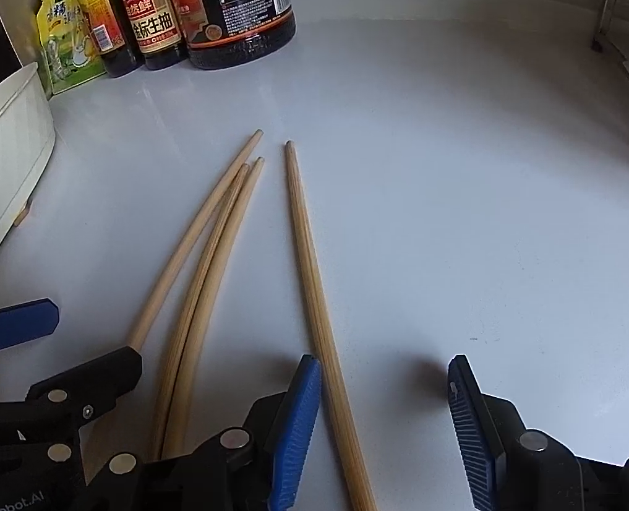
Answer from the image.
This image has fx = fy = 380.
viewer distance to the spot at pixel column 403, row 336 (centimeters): 13.1
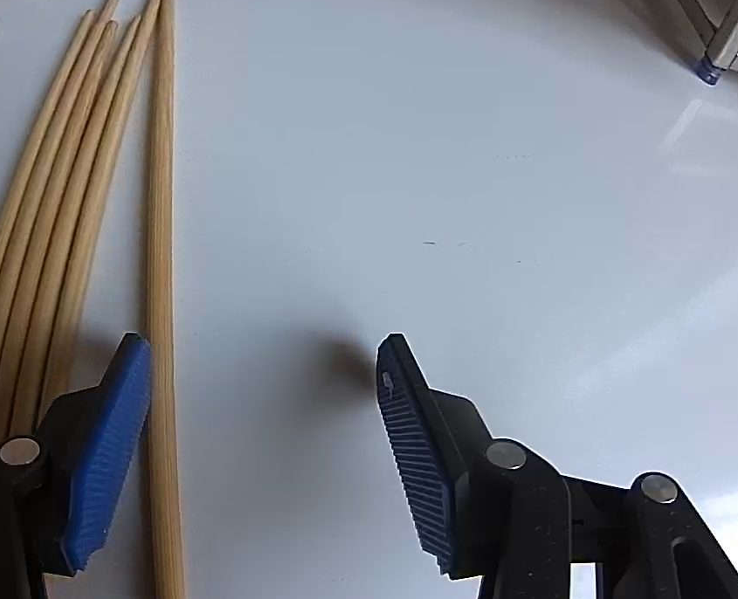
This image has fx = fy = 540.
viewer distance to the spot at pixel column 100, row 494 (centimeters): 7.6
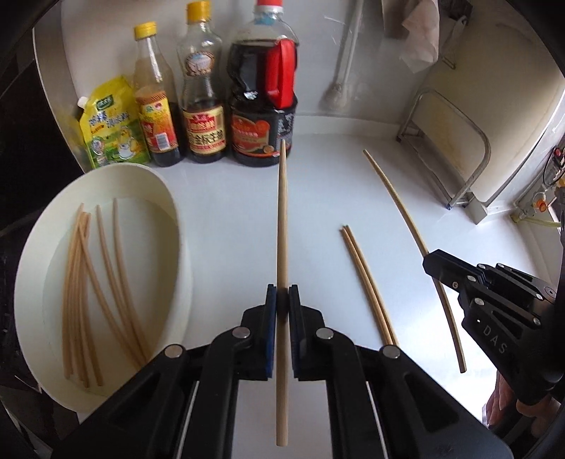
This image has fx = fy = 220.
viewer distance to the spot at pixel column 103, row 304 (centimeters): 17.2
